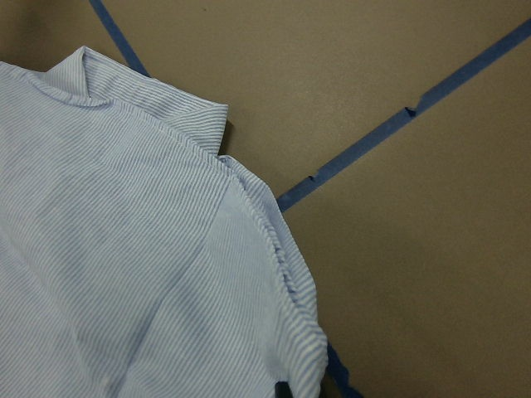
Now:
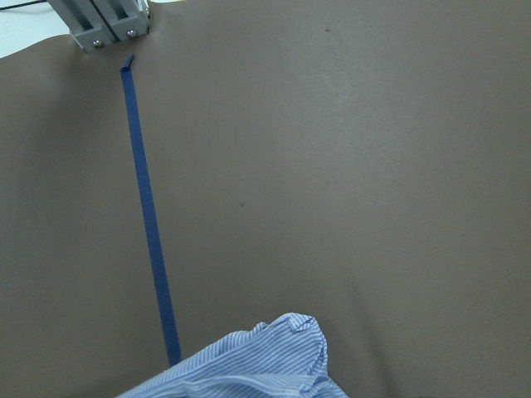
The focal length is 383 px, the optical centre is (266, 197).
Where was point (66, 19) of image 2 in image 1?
out of view
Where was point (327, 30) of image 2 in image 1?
out of view
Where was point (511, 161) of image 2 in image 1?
out of view
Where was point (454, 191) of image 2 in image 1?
out of view
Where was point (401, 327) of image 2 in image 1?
[371, 16]
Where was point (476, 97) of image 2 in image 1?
out of view
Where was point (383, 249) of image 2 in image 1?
out of view
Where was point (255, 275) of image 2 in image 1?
[230, 43]
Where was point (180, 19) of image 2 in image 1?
out of view
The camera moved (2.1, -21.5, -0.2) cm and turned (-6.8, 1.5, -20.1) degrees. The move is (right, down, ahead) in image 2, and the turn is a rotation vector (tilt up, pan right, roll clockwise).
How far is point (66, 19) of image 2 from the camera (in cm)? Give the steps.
Match in image 1: out of view, so can't triangulate
Depth ≈ 32.1 cm
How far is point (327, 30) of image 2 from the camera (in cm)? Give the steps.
Match in image 1: out of view, so can't triangulate
Depth ≈ 34.2 cm
